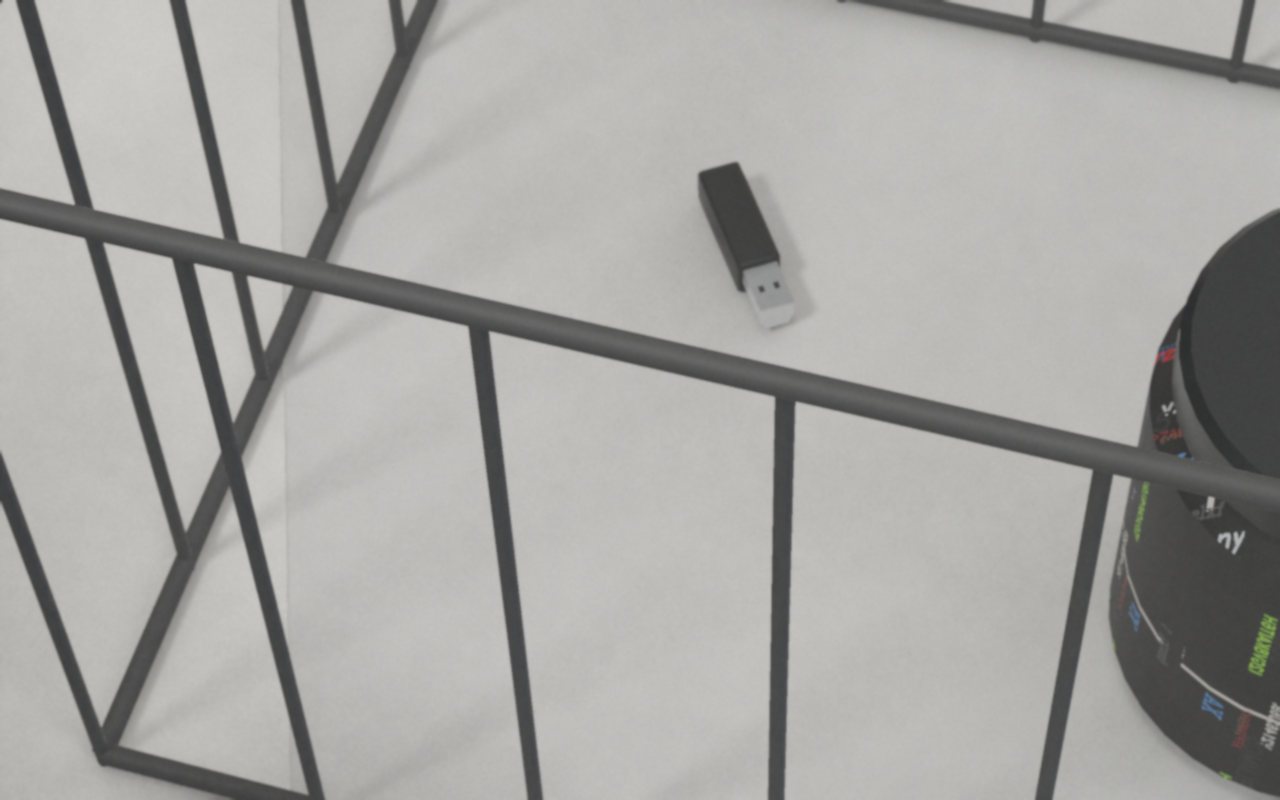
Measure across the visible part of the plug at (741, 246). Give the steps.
Physical span ≈ 1.2 cm
Opposite edges: (722, 255), (771, 235)
Apparent span = √((771 - 722)² + (255 - 235)²) = 53 px
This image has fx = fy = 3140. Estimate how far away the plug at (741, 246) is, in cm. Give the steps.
Distance from the camera = focal length · physical span / apparent span = 3140 · 1.2 / 53 = 71.1 cm
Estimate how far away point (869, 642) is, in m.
0.66
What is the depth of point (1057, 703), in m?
0.51
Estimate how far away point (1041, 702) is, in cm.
64.8
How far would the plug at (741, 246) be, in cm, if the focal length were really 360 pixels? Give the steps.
Distance from the camera = focal length · physical span / apparent span = 360 · 1.2 / 53 = 8.2 cm
